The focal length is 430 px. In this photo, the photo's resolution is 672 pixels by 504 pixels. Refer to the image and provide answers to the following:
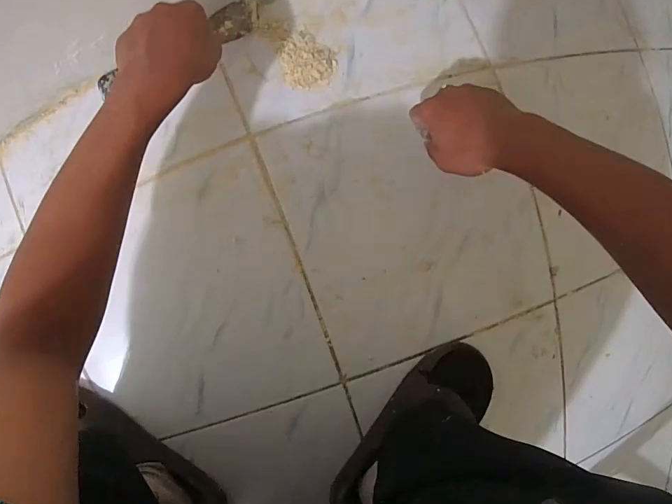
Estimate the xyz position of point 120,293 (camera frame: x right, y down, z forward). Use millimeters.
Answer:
(-240, 42, 439)

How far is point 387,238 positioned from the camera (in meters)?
0.473

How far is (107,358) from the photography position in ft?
1.467

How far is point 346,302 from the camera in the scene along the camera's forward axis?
478 mm

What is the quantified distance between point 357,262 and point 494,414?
0.910 feet

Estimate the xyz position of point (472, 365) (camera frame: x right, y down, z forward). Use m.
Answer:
(0.167, 0.129, 0.485)

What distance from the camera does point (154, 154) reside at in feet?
1.404

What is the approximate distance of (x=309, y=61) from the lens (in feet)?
1.415

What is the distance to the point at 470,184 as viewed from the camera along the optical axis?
1.576 feet

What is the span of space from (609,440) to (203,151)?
2.399 ft

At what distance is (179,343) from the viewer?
0.458m

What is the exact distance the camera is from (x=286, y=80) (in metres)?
0.436

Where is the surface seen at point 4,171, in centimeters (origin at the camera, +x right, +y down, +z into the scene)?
(-39.2, -11.7, 40.4)

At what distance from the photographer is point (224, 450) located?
1.571 feet

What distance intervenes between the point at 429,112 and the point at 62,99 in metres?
0.396
